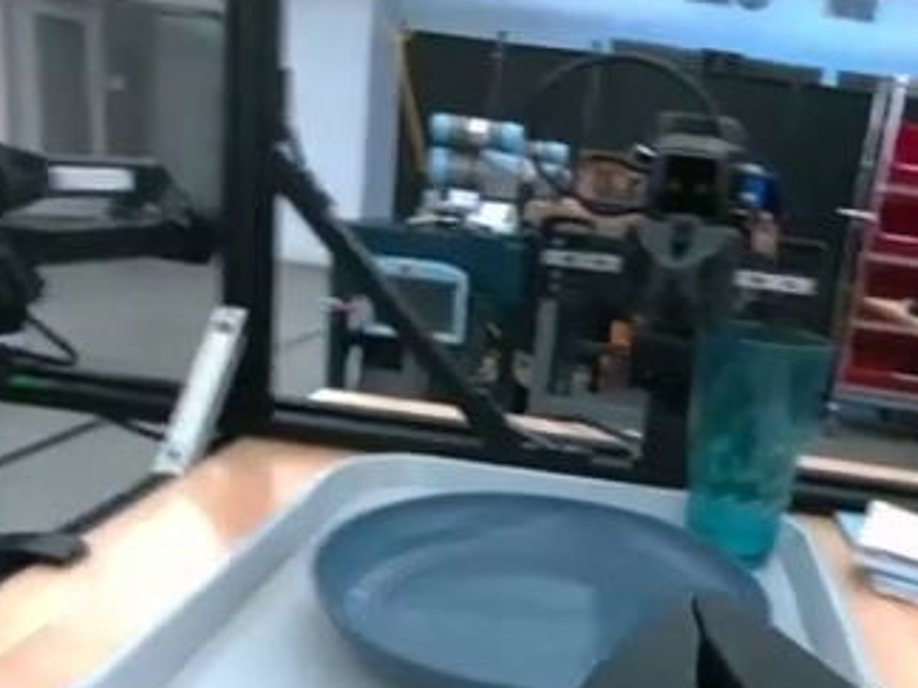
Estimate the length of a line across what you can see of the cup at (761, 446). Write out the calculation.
Real size: about 7.1 cm
Edge pixels: (691, 441), (801, 450)
Apparent size = sqrt((801 - 691)^2 + (450 - 441)^2) = 110 px
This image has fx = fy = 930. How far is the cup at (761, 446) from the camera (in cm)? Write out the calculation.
Distance = focal length * real size / apparent size = 930 * 7.1 / 110 = 60.0 cm
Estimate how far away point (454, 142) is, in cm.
288.7
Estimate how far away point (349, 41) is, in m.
4.127
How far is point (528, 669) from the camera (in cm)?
45.6
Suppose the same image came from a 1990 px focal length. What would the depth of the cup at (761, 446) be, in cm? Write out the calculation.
Distance = focal length * real size / apparent size = 1990 * 7.1 / 110 = 128.4 cm
